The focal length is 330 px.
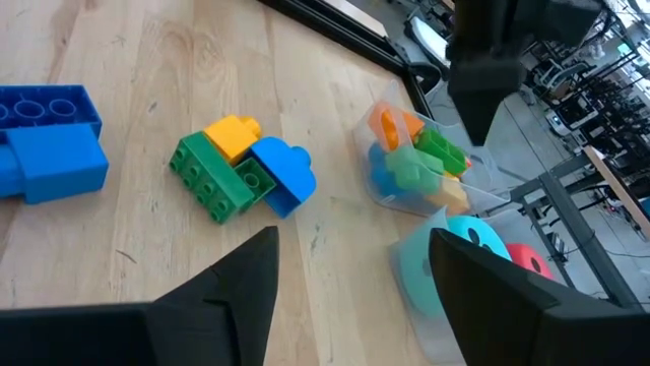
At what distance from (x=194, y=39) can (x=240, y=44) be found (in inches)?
2.26

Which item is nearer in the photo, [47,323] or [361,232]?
[47,323]

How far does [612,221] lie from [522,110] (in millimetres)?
2363

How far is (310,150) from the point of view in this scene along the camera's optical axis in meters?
0.358

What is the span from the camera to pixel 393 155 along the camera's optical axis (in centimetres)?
35.8

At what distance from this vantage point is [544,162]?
440.8cm

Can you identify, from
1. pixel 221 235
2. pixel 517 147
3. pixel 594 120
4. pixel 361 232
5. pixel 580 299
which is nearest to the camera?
pixel 580 299

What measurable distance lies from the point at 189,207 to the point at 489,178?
397 millimetres

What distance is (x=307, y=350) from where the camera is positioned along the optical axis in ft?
0.784

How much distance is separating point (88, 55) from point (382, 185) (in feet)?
0.966

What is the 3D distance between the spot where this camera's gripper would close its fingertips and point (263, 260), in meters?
0.038

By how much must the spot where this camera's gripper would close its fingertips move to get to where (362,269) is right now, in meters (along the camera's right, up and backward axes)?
(0.023, -0.063, -0.206)

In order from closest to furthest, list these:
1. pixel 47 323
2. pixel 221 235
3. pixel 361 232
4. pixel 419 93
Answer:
pixel 47 323
pixel 221 235
pixel 361 232
pixel 419 93

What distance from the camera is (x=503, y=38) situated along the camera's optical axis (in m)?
0.275

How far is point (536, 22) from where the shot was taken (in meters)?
0.275

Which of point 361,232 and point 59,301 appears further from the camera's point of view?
point 361,232

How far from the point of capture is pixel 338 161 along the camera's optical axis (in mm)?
380

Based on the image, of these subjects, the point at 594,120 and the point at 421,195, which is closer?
the point at 421,195

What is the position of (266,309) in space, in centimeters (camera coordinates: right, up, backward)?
(-1.6, -3.3, -8.8)

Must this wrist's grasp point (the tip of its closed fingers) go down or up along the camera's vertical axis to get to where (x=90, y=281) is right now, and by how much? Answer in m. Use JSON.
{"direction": "down", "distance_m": 0.036}

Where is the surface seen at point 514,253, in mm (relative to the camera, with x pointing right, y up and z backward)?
(198, -73, -345)

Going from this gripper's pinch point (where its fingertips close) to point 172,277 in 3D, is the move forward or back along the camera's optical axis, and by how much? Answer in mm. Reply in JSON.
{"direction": "forward", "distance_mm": 101}

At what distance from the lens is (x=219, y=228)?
24.7 cm

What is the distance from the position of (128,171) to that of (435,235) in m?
0.214

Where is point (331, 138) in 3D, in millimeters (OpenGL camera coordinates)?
(5, 55, -394)

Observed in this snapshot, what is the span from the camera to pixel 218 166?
23.6 centimetres

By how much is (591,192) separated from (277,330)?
3244 mm
